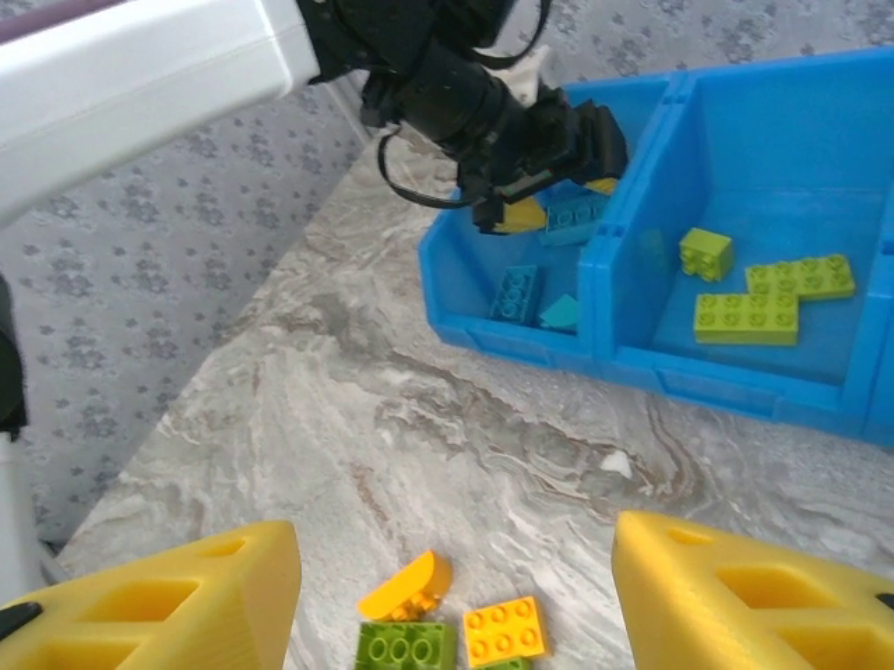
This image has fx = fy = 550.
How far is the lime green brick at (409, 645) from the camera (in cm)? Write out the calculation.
Real span ≈ 6.8 cm
Edge pixels: (358, 645), (457, 645)
Span in the image = 457 - 358 = 99 px
Depth = focal length × real span / span in the image = 550 × 6.8 / 99 = 37.8 cm
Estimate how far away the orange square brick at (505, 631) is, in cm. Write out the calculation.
Real span ≈ 5.0 cm
Edge pixels: (466, 638), (544, 625)
Span in the image = √((544 - 466)² + (638 - 625)²) = 79 px
Depth = focal length × real span / span in the image = 550 × 5.0 / 79 = 34.8 cm
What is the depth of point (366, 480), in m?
0.47
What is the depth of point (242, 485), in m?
0.53
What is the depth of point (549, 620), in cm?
34.0
